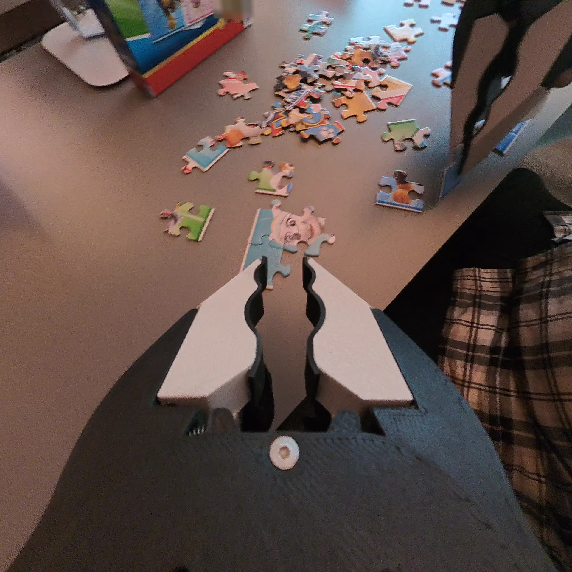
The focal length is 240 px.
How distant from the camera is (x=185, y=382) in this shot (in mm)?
67

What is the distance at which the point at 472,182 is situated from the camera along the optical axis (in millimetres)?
231

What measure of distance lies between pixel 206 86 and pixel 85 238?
229mm

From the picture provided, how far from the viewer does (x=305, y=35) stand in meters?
0.313

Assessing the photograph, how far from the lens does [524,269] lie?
29.0cm

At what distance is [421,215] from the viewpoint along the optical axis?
8.76 inches

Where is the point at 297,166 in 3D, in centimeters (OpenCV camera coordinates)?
(1.2, -12.4, 24.8)

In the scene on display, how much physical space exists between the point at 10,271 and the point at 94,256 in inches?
3.06

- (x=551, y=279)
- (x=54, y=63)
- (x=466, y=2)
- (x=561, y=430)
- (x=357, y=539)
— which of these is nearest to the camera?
(x=357, y=539)

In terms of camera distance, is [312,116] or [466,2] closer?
[466,2]

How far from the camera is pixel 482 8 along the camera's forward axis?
0.172 meters

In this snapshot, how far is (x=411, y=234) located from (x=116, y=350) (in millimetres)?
270

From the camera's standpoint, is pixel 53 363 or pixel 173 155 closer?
pixel 53 363

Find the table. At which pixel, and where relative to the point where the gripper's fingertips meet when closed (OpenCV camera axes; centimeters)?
(93, 278), offset (-17.4, 0.9, 6.5)

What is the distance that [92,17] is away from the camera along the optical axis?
33.5 cm

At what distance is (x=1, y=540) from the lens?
0.517 ft

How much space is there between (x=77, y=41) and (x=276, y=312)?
470mm

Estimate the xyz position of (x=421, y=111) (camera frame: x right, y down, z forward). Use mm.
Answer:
(149, -191, 263)
